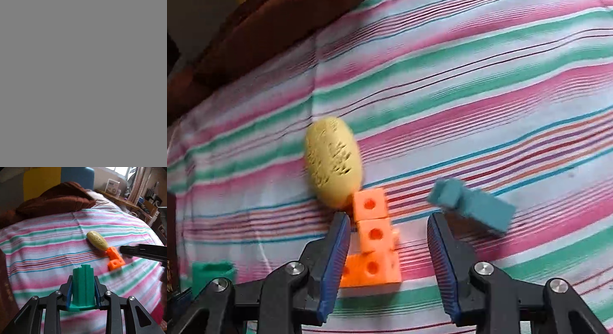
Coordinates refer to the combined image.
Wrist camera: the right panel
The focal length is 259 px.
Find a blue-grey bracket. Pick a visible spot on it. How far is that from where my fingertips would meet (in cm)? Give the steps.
Where the fingertips would meet: pixel (390, 222), depth ≈ 12.9 cm
Blue-grey bracket: pixel (470, 203), depth ≈ 12.5 cm
Forward = object depth − fingertip depth = 12.5 − 12.9 = -0.4 cm
Right of the fingertips ≈ 4.1 cm
Down from the fingertips ≈ -1.0 cm
Straight-line distance = √(forward² + right² + down²) = √((-0.4)² + 4.1² + (-1.0)²) = 4.2 cm
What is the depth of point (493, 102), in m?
0.177
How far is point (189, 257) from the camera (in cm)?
21.0
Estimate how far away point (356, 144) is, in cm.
18.9
